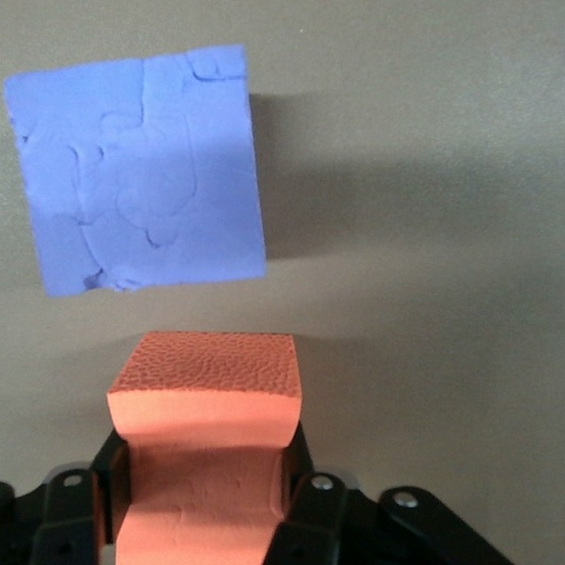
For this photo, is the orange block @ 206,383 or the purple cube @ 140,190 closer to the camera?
purple cube

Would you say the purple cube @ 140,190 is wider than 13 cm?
No.

